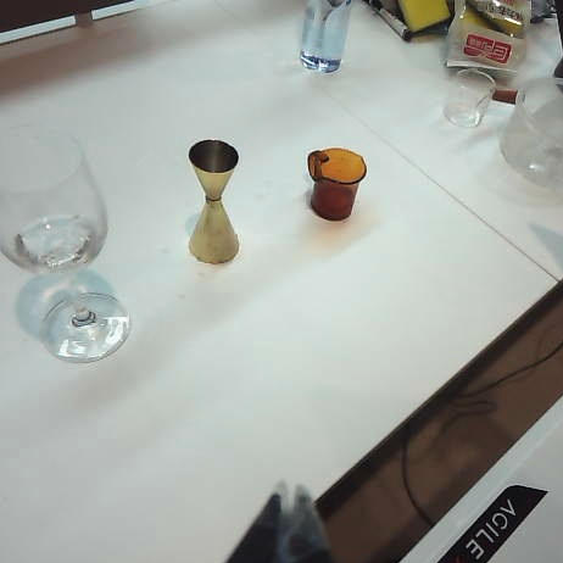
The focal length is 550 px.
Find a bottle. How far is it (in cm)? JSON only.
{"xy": [333, 31], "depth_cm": 77.0}
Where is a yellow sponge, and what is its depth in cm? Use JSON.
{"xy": [424, 18], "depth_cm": 90.1}
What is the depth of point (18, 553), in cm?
40.4
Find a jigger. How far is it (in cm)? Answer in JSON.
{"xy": [213, 244], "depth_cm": 56.8}
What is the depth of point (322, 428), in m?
0.498
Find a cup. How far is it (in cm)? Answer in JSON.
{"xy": [338, 169], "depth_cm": 63.3}
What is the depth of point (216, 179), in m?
0.492
